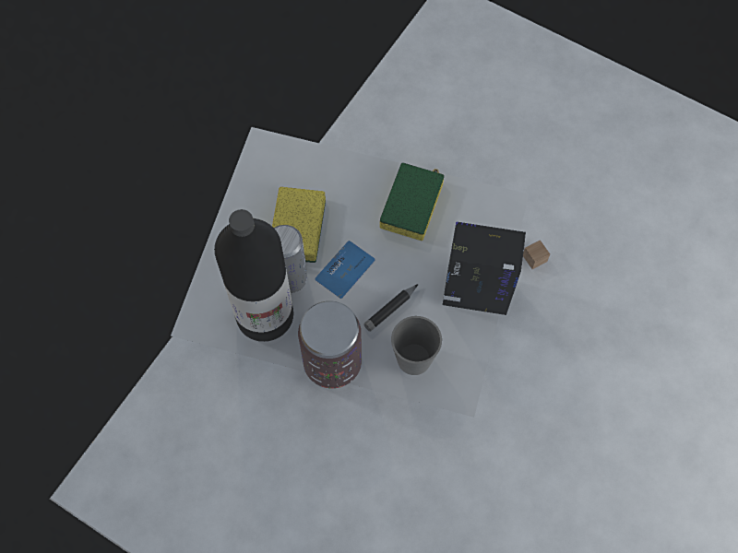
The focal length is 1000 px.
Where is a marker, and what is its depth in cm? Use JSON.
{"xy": [389, 308], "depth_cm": 150.3}
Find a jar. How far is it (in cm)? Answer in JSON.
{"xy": [330, 344], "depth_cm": 134.6}
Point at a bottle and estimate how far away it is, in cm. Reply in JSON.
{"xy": [255, 276], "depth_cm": 128.6}
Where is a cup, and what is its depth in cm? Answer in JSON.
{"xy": [416, 344], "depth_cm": 149.1}
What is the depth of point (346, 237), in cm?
156.9
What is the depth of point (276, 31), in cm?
253.1
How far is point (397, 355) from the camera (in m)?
1.405
